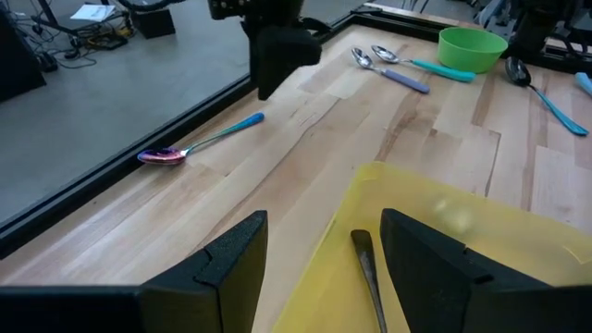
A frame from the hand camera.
the spot at pixel <137, 99> farther than the dark spoon at <368, 277> by: 1.914m
the spot at pixel <425, 46> farther than the yellow plate at <481, 241> by: 0.339m
the spot at pixel <68, 129> farther than the spot at pixel <320, 129> by: 1.493m
the spot at pixel <90, 92> farther than the spot at pixel <360, 217> by: 1.917m
